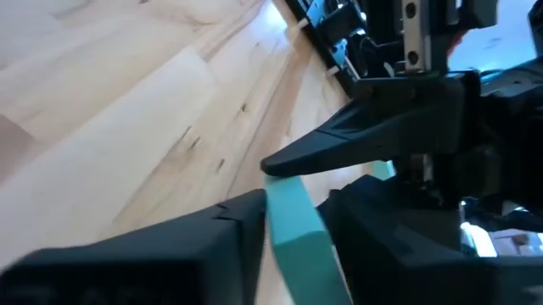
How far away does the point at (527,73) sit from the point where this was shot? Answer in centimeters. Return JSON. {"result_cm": 16}
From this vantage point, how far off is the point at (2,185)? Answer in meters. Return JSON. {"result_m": 0.11}
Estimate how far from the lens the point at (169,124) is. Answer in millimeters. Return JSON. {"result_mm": 192}
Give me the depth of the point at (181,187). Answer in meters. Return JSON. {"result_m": 0.18}
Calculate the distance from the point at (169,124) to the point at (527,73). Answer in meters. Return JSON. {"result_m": 0.22}
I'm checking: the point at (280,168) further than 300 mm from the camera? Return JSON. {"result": false}
